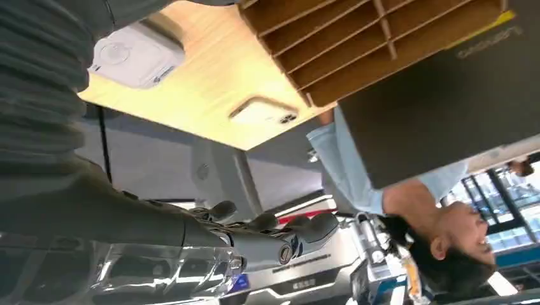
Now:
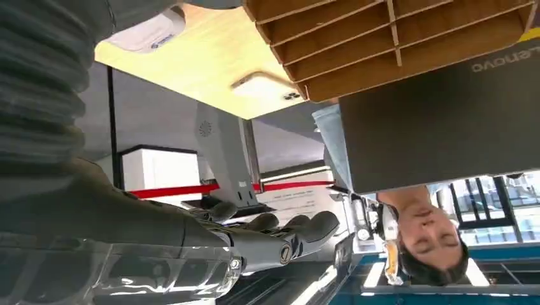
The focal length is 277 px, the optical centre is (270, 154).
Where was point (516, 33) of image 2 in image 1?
[493, 13]
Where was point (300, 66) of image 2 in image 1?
[301, 73]
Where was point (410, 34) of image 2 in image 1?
[398, 28]
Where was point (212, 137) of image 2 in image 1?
[209, 178]
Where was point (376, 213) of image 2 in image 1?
[384, 234]
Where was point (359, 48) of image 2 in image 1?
[354, 47]
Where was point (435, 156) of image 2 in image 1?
[446, 139]
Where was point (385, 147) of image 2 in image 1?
[394, 140]
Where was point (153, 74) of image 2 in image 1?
[154, 111]
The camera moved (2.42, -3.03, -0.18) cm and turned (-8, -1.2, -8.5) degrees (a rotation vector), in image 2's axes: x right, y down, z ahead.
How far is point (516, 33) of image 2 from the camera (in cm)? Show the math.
Match in image 1: (493, 13)
Lens distortion: small
Corrected for the turn = (493, 13) rotated by (8, 1.2, 8.5) degrees = (544, -3)
Disparity in y = -3 - 33 = -36 px
Pixels from centre = -3 - 154 = -157 px
Depth = (focal length · move down - pixels from centre · move ahead) / disparity = (277 · (-3.03) - (-157) · (-0.18)) / (-36) = (-839.31 - 28.26) / (-36) = -867.57 / (-36) = 24.1 cm
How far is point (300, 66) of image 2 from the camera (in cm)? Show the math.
Match in image 1: (301, 73)
Lens distortion: small
Corrected for the turn = (301, 73) rotated by (8, 1.2, 8.5) degrees = (324, 35)
Disparity in y = 35 - 66 = -31 px
Pixels from centre = 35 - 154 = -119 px
Depth = (focal length · move down - pixels from centre · move ahead) / disparity = (277 · (-3.03) - (-119) · (-0.18)) / (-31) = (-839.31 - 21.42) / (-31) = -860.73 / (-31) = 27.8 cm
